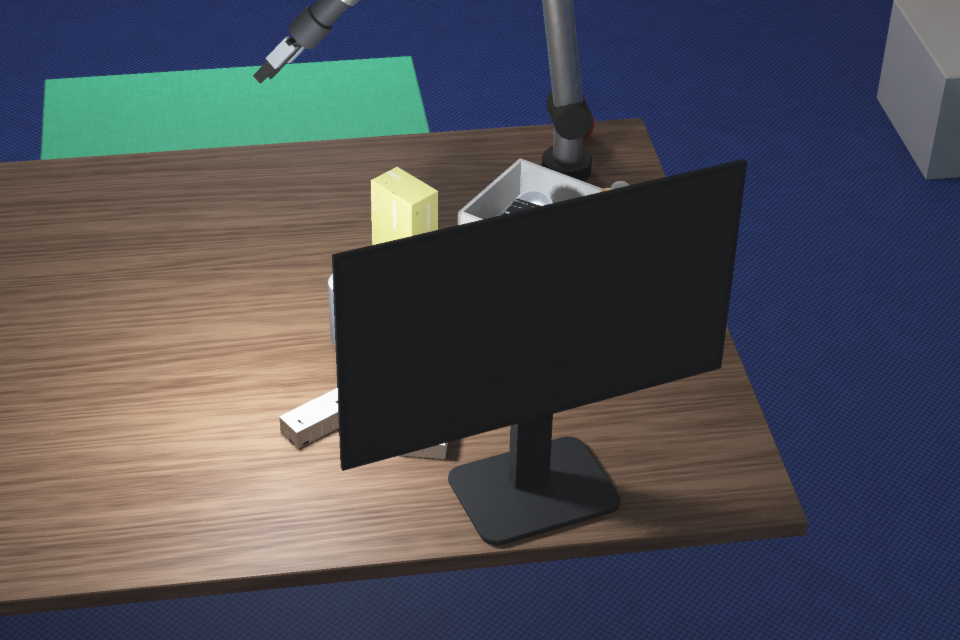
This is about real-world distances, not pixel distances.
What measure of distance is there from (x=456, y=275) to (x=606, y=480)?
0.488 meters

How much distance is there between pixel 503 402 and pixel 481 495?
18.8 cm

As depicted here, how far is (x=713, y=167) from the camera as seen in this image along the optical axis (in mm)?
2492

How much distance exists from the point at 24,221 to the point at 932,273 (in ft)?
7.481

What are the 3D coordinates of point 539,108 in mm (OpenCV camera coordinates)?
(162, -577, 5072)

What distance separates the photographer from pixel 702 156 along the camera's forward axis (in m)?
4.900

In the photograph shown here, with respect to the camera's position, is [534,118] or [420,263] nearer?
[420,263]

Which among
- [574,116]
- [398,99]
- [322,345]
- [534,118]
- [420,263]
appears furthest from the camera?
[534,118]

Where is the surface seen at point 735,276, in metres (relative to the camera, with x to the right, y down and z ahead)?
(0.617, -0.105, 4.492)

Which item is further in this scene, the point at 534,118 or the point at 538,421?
the point at 534,118

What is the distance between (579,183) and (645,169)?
8.53 inches

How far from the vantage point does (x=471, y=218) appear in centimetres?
314.8

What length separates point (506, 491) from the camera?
272.0cm

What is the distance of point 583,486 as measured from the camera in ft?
8.960

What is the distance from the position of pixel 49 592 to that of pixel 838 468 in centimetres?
195.4

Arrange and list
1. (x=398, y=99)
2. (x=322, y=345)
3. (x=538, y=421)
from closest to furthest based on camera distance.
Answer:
(x=538, y=421) < (x=322, y=345) < (x=398, y=99)

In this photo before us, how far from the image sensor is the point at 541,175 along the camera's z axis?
3.274 metres

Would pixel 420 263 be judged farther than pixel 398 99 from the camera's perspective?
No

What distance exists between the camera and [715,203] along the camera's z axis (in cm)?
252.8

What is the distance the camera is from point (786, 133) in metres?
4.994

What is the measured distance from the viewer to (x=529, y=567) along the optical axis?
3724 millimetres

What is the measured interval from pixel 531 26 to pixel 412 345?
3102 millimetres

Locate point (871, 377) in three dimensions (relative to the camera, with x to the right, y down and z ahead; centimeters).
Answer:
(88.5, 13.0, 420.3)
